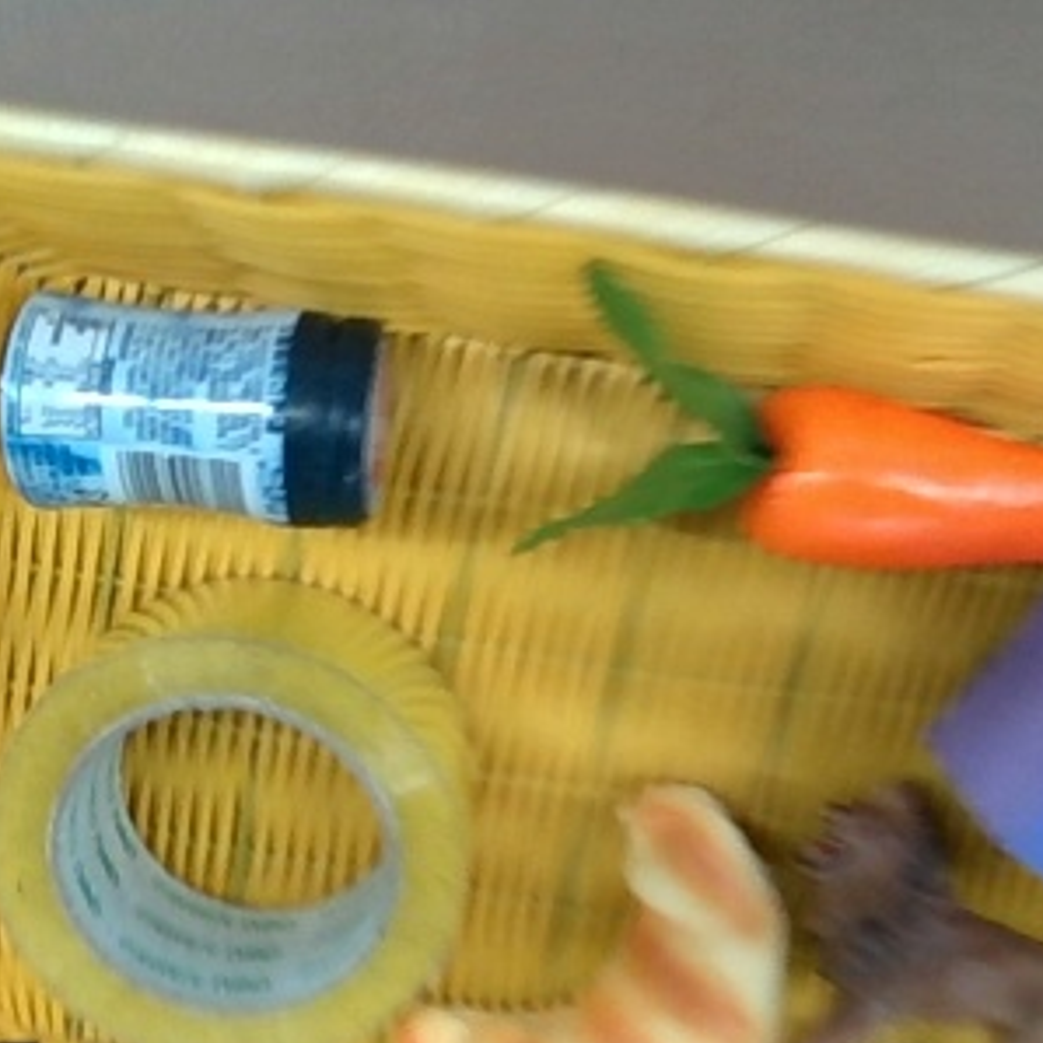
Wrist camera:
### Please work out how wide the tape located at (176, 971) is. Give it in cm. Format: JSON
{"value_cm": 11.8}

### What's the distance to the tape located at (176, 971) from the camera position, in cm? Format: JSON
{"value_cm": 33.2}

